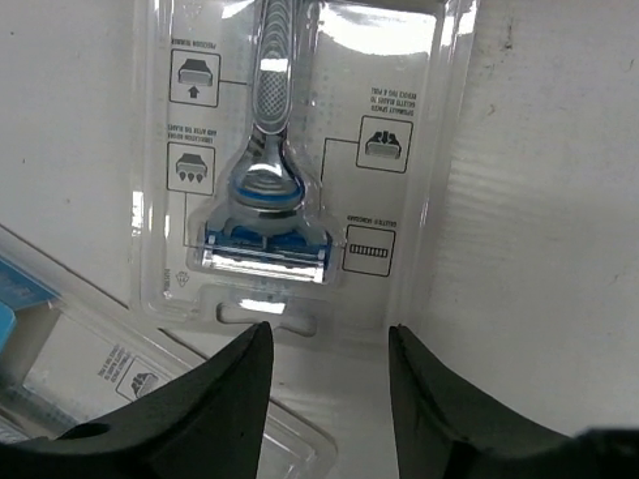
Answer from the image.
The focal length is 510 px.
Q1. Camera-to-spot at 326,172 range (centimeters)?
A1. 18 centimetres

Q2. Check whether the distance from the camera to the spot at 569,209 is below 34 centimetres. Return a boolean.
A2. True

Q3. how far away is the spot at 380,105 from the camera in this shot
(Unit: centimeters)
A3. 18 centimetres

Q4. Estimate how far from the lens the spot at 213,376 is. (Unit: centimeters)
A4. 10 centimetres

Q5. What is the direct line distance between the spot at 599,24 and the spot at 337,58 (centimeters)?
A5. 9 centimetres

Q6. What's the depth to the spot at 77,343 (centimeters)?
A6. 19 centimetres

